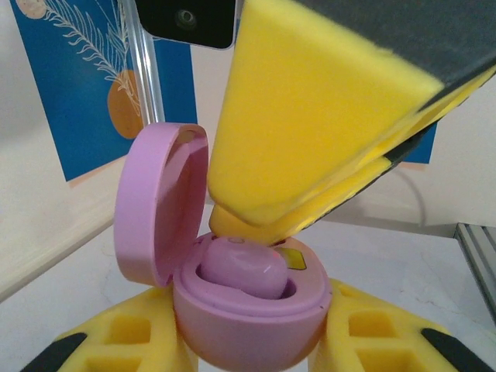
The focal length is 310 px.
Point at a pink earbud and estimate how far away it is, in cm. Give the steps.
Pixel: (240, 271)
Edges: (204, 253), (287, 280)
Size in pixels = sqrt((287 - 204)^2 + (280 - 253)^2) = 87 px
Real size: about 2.0 cm
Distance from the camera = focal length * real size / size in pixels = 310 * 2.0 / 87 = 7.1 cm
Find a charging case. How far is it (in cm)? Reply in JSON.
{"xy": [249, 318], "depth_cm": 5.9}
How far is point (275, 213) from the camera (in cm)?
5.7
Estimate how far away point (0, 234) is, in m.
0.491
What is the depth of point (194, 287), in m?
0.065
